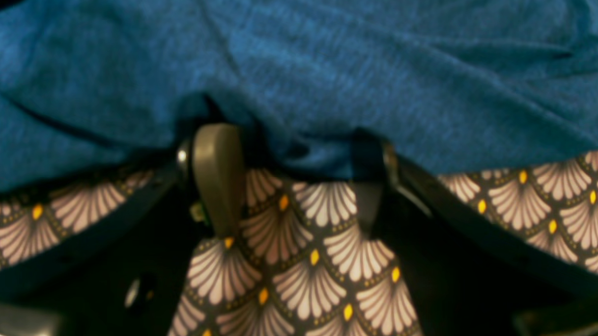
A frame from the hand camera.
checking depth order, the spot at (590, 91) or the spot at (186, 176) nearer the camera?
The spot at (186, 176) is nearer the lens.
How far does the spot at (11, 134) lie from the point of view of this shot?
That's 9.7 centimetres.
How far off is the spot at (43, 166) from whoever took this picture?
I'd estimate 9.9 centimetres.
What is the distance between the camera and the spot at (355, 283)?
Close to 11.9 centimetres.
